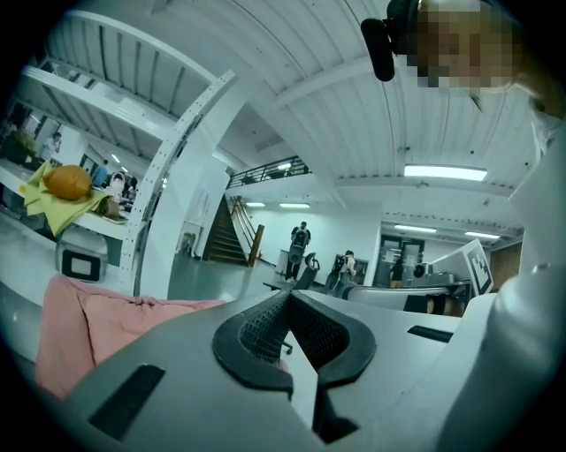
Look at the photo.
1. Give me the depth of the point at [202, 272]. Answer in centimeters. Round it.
About 218cm.
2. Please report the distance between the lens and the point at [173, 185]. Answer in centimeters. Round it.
About 74cm.
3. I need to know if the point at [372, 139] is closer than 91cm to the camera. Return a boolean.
False
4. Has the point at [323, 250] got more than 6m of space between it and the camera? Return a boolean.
False
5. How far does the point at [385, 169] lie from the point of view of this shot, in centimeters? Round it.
About 196cm.
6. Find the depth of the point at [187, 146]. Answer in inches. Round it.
About 30in.
